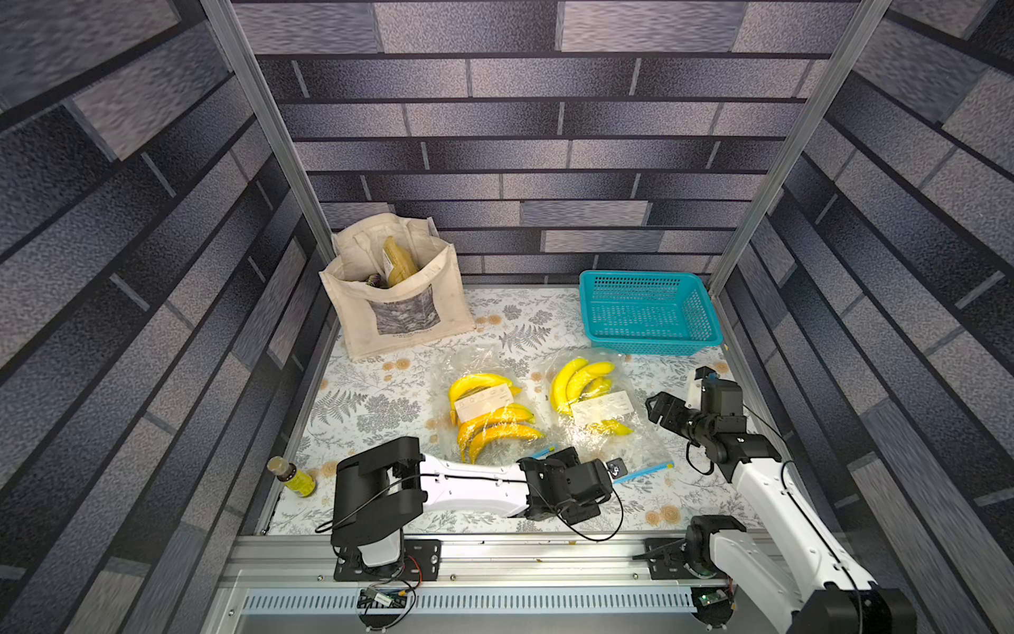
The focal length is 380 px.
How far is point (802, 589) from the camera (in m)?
0.447
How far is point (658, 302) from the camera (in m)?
1.182
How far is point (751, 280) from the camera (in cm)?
108.6
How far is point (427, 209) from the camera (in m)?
1.059
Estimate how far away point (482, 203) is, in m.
1.048
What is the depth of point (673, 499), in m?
0.832
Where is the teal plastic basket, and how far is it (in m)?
(626, 311), 1.173 m
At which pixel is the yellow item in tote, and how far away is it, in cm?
(405, 266), 95.2 cm
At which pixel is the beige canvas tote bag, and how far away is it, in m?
(432, 304), 0.984 m
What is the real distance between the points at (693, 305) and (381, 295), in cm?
85.0
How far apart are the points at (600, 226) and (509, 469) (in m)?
0.777
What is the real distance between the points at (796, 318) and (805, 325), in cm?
3.2
